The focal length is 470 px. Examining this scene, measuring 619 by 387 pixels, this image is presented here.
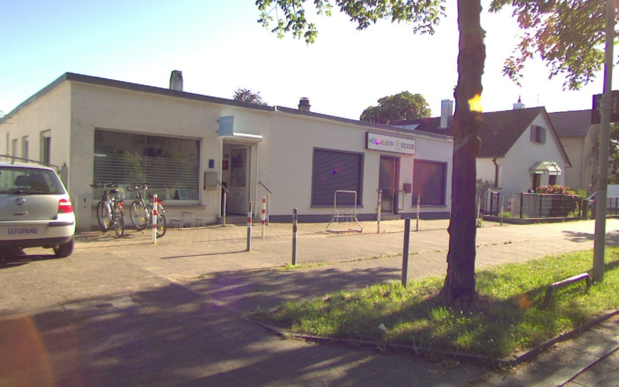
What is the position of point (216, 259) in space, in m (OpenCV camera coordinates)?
(-1.56, 1.06, 7.76)

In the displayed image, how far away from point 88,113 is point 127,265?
5299mm

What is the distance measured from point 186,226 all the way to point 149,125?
2.65 meters

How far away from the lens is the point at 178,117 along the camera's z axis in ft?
39.9

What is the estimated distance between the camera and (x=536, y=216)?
2058 centimetres

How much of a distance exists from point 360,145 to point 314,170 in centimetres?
237

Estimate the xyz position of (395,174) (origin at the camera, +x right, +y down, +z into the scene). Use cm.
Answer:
(334, -69, 1844)

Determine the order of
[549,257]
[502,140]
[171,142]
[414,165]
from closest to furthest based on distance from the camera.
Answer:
[549,257] < [171,142] < [414,165] < [502,140]

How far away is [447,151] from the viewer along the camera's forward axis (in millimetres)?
20972

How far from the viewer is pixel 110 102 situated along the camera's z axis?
10967 mm

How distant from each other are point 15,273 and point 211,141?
743 cm

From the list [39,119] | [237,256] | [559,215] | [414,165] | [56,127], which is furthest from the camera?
[559,215]

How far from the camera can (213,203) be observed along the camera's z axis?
1297 centimetres

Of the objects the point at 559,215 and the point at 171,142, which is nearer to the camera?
the point at 171,142

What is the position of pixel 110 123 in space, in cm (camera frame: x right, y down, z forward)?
(-478, -162, 1097)

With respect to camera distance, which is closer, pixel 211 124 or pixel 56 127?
pixel 56 127

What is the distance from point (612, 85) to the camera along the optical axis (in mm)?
7518

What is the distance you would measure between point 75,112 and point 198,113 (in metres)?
3.16

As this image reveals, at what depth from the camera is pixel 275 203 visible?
14452 mm

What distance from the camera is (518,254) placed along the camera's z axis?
34.2 ft

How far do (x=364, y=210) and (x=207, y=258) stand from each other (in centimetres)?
1023

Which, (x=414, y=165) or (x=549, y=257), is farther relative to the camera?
(x=414, y=165)

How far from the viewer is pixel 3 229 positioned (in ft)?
20.2
